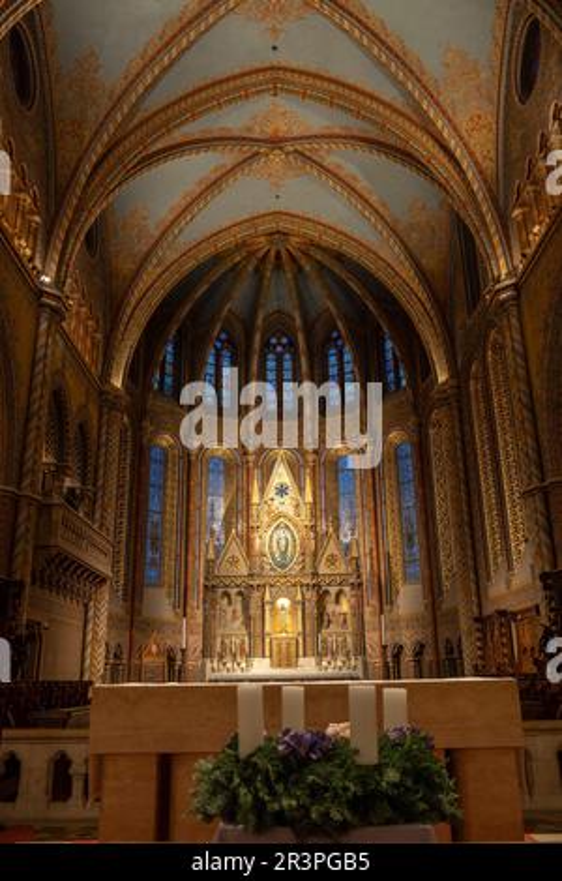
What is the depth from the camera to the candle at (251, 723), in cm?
268.9
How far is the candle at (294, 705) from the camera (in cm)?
280.3
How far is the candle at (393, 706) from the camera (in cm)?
289.3
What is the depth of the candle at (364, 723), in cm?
263.1
